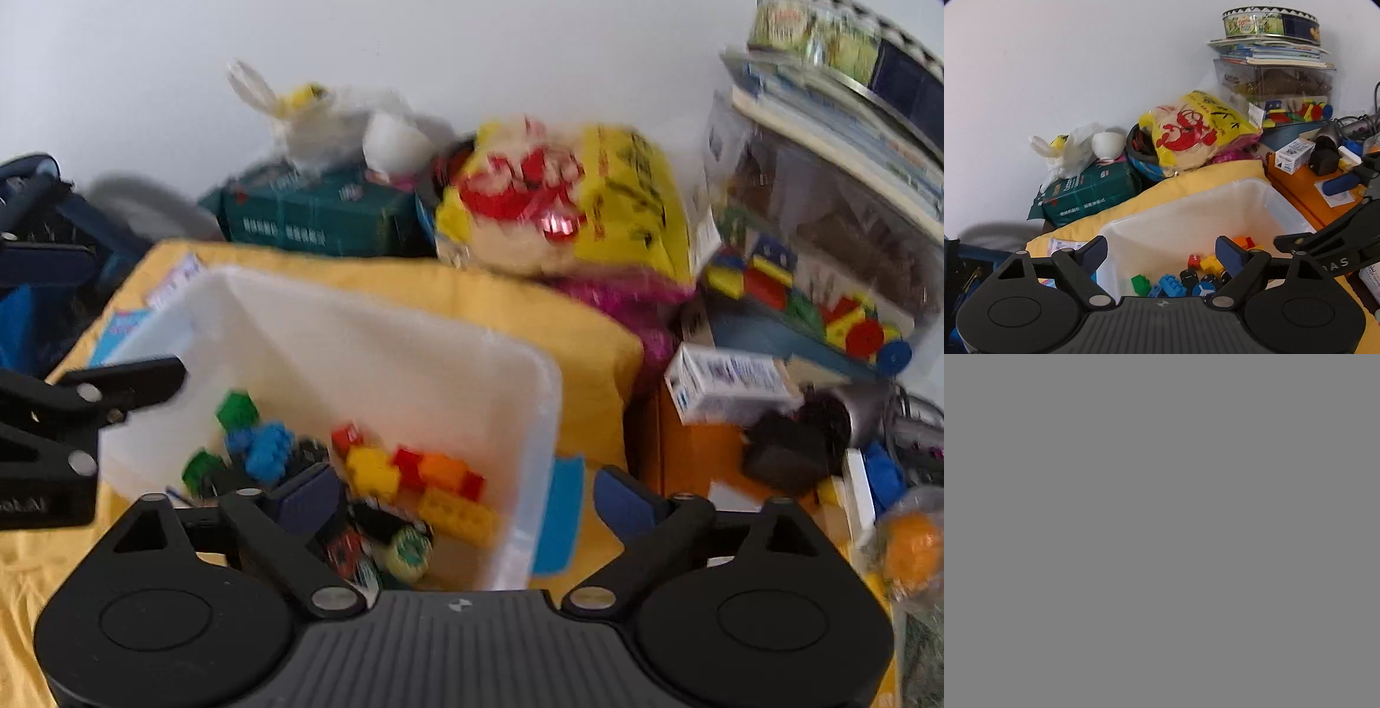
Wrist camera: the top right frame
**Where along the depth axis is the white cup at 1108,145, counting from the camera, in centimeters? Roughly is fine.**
approx. 53 cm

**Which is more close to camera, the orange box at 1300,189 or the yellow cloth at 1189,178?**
the orange box

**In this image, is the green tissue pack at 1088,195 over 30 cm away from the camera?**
yes

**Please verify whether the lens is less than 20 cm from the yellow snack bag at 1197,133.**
no

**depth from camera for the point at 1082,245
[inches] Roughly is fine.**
approx. 16 in

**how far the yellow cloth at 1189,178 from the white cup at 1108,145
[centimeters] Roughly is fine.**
approx. 23 cm

